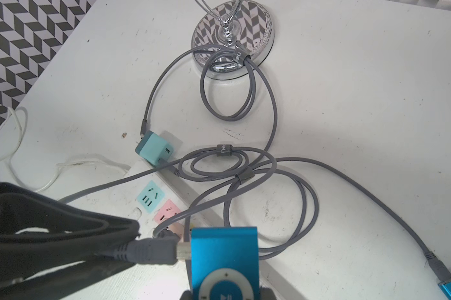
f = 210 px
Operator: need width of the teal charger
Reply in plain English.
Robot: 0.053 m or so.
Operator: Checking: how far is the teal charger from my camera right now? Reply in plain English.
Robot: That's 0.334 m.
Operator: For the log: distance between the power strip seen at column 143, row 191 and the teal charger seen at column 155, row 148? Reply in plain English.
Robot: I'd say 0.065 m.
